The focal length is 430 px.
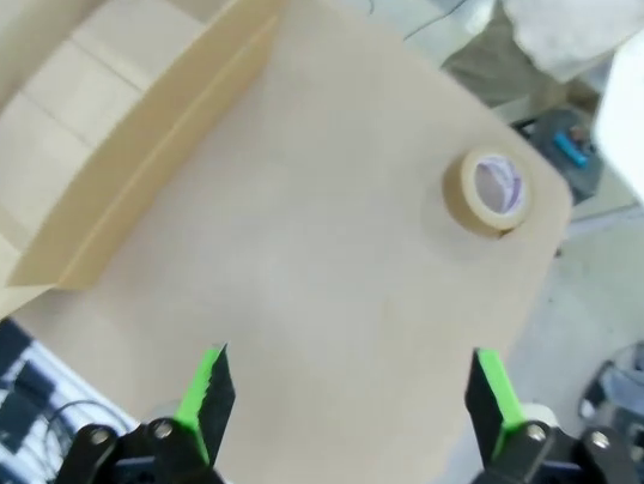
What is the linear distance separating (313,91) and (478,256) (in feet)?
0.99

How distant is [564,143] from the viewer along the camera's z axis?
3.991 feet

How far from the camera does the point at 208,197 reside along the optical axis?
475 mm

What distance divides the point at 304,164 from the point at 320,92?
9.9cm

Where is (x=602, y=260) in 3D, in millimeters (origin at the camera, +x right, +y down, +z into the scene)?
(1308, 92, 1730)

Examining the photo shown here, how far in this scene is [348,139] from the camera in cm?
52.3

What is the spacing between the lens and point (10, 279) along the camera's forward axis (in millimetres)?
222

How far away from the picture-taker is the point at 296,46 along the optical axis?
1.719 feet

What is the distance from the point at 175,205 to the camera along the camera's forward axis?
0.47 metres

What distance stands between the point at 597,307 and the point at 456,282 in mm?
1613

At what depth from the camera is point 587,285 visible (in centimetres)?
169.4

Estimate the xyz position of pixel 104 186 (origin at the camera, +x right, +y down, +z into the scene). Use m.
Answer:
(-0.162, -0.041, 0.294)

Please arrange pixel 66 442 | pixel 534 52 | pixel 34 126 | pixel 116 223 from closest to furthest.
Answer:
pixel 116 223 < pixel 34 126 < pixel 66 442 < pixel 534 52

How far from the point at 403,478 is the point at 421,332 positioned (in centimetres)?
19.1

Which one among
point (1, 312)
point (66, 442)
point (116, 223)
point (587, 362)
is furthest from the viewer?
point (587, 362)

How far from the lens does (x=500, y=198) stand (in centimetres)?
53.7

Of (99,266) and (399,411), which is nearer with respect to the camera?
(99,266)

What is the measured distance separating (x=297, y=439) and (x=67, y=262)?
31.2cm

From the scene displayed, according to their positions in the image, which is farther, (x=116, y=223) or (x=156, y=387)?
(x=156, y=387)

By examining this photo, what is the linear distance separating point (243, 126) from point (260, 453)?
380 millimetres

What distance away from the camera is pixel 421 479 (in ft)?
1.61

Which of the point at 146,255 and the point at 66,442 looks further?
the point at 66,442

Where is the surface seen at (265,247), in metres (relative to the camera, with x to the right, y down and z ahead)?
(-0.064, 0.006, 0.483)
